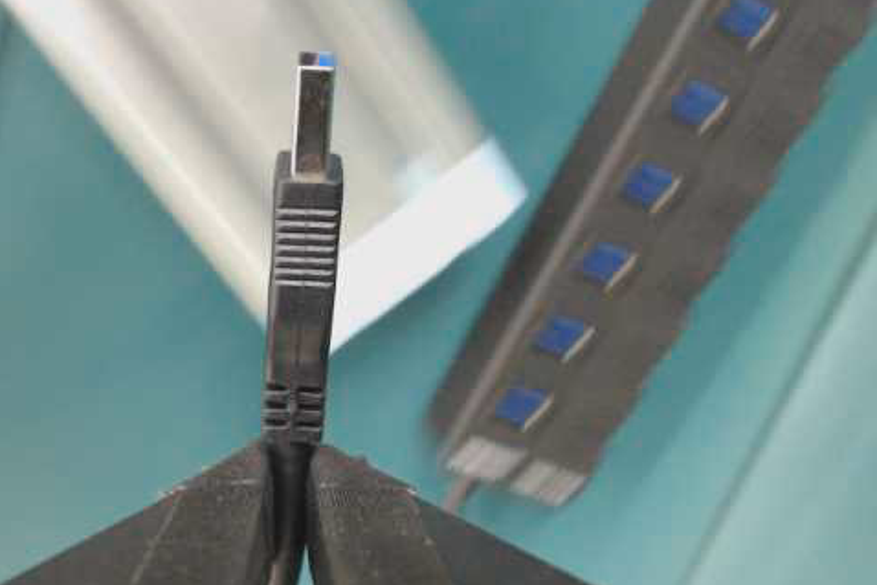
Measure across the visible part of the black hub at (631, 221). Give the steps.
Physical span ~ 4.6 cm
Opposite edges: (555, 174), (715, 273)
Span in the image = sqrt((715 - 555)**2 + (273 - 174)**2) = 188 px
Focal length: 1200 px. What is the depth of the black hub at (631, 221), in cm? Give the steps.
Depth = focal length * physical span / span in the image = 1200 * 4.6 / 188 = 29.4 cm
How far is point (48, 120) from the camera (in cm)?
27.2
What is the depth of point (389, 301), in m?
0.286
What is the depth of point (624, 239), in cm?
28.5
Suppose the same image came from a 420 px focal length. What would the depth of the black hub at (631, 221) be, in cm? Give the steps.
Depth = focal length * physical span / span in the image = 420 * 4.6 / 188 = 10.3 cm
